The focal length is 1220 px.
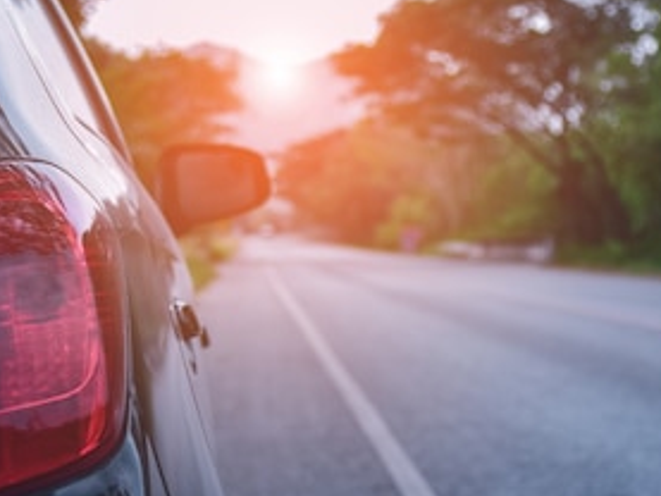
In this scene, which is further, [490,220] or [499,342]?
[490,220]

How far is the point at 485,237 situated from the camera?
61.4 metres

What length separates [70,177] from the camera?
1.38 meters

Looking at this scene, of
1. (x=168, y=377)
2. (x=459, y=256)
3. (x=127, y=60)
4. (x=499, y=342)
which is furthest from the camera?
(x=459, y=256)

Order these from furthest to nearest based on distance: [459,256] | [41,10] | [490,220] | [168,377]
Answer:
[490,220] → [459,256] → [41,10] → [168,377]

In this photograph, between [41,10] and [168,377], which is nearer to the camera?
[168,377]

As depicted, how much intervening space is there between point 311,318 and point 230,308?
3165 mm

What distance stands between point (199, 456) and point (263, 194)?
1959mm

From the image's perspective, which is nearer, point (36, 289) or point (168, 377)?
point (36, 289)

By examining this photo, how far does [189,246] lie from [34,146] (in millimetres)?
44842

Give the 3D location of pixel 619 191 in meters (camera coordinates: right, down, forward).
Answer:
(9.34, -1.80, 40.08)

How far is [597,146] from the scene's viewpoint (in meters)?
42.2

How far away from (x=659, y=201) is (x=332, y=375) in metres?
27.5

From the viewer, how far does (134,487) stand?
122 cm

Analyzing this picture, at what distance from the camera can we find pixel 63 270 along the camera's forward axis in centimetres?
125

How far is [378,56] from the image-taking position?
4353 centimetres

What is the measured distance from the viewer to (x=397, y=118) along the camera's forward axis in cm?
4491

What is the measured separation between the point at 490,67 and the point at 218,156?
1560 inches

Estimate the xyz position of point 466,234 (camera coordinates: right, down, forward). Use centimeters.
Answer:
(771, -72, 6994)

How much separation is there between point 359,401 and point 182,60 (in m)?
17.5

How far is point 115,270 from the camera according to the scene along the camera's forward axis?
137 centimetres

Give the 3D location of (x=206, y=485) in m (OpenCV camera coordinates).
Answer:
(-0.15, 0.29, 1.50)

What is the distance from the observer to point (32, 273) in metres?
1.22
